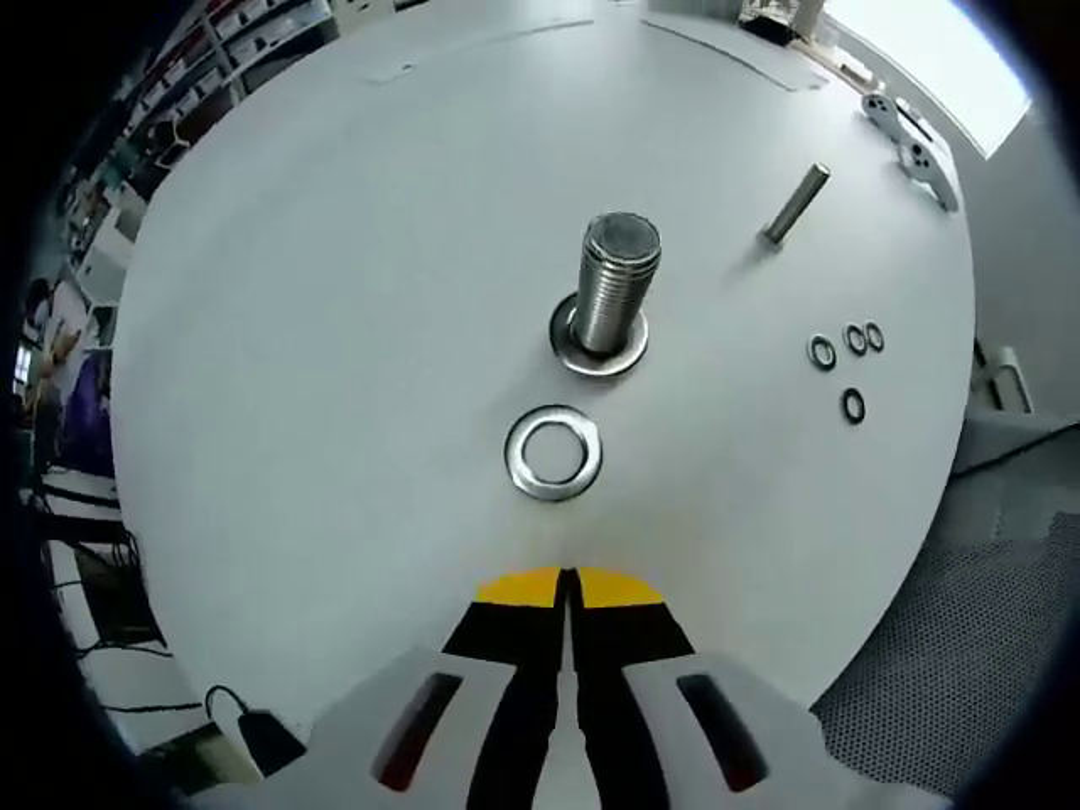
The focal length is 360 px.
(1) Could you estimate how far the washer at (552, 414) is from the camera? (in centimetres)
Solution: Around 13.5 cm
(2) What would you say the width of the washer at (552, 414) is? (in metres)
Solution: Around 0.036 m
